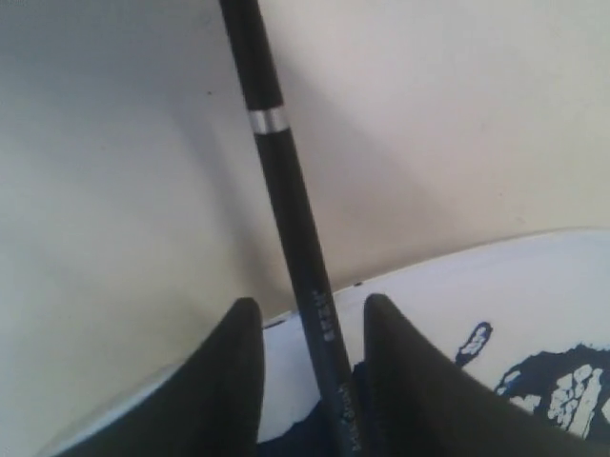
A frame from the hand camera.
(1) Suppose the picture is reflected across a vertical line. Would the brush seen at (286,181) then sit to the right or left of the navy paint puddle seen at (562,381)?
Solution: right
(2) Which way should the gripper move sideways to back away from the navy paint puddle seen at (562,381), left or right, from the camera's view?
Solution: left
(3) If a depth cutoff kept only the closer of the navy paint puddle seen at (562,381) and the brush seen at (286,181), would the navy paint puddle seen at (562,381) be kept?
Solution: no
(4) Considering only the brush seen at (286,181) and the navy paint puddle seen at (562,381), is the brush seen at (286,181) in the foreground or the background?
Solution: the foreground
